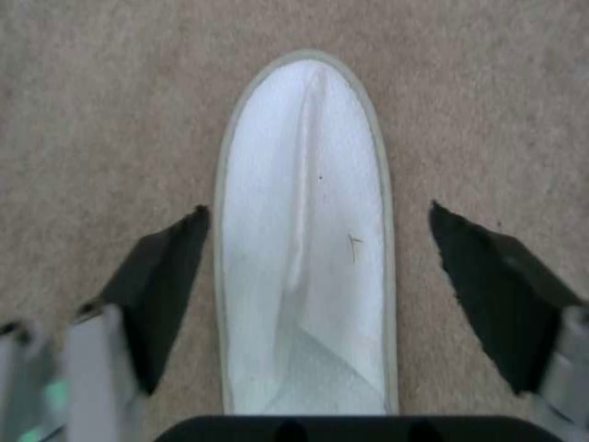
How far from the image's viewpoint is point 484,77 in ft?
0.646

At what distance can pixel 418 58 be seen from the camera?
20.9 centimetres

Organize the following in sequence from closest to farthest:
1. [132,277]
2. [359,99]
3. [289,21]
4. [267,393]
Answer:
[132,277] < [267,393] < [359,99] < [289,21]

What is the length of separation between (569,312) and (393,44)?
0.182 m

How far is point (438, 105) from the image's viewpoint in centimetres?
19.7

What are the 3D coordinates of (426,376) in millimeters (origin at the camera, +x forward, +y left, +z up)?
(161, -71, -64)

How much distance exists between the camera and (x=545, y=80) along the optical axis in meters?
0.189

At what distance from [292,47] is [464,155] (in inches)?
5.32

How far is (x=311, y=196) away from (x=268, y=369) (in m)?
0.074

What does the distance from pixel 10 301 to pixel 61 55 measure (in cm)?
16.5

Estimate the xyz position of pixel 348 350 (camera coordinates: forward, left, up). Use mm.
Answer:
(151, -27, -49)

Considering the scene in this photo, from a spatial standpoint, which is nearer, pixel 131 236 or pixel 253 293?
pixel 253 293

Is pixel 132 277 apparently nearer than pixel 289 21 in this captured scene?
Yes

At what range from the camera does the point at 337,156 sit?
0.563 feet

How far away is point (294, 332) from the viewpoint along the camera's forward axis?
155mm

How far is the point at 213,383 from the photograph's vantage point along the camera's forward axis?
0.179 metres

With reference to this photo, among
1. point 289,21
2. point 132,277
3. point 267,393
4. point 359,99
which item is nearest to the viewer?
point 132,277

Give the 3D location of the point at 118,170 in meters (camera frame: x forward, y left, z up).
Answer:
(0.228, 0.136, 0.028)

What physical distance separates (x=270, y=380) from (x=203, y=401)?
0.052 meters

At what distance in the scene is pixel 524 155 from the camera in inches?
7.11

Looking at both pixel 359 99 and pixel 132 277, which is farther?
pixel 359 99

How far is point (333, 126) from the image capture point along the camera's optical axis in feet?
0.578

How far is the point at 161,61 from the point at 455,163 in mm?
232
